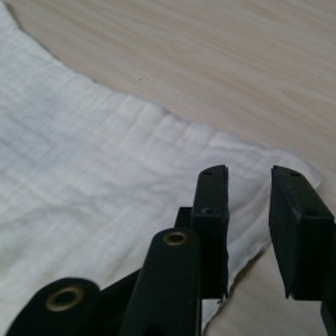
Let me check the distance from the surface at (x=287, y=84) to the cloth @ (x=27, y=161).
0.157m.
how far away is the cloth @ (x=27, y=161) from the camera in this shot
0.185m.
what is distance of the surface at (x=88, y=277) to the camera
0.146m.
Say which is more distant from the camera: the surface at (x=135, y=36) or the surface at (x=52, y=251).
The surface at (x=135, y=36).
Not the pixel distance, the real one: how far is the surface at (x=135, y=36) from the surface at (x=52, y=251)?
0.149m.
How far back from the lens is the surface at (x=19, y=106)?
0.207m.
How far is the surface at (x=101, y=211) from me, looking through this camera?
0.161m.
